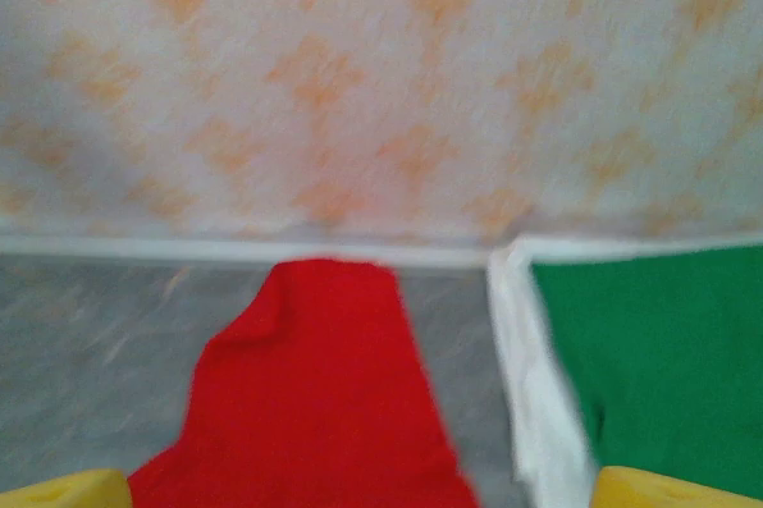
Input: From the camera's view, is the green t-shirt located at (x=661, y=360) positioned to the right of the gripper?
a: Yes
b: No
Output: a
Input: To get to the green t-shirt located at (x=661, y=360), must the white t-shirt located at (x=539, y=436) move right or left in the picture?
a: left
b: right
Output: b
